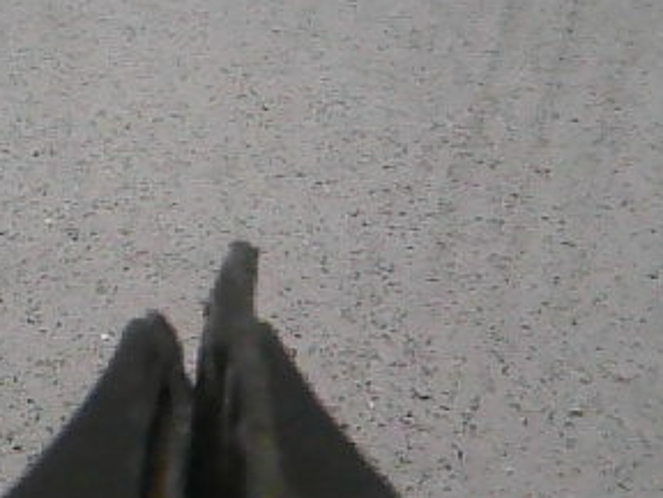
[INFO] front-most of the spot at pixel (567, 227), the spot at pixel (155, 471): spot at pixel (155, 471)
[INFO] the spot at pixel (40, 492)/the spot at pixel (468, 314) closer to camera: spot at pixel (40, 492)
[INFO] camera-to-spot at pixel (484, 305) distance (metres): 0.41
